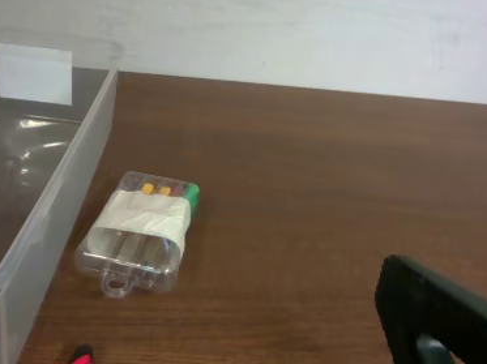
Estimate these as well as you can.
L/R of the container at (131, 248) w.r.t. gripper ... left
gripper approach distance the container at (131, 248) ... 0.180m
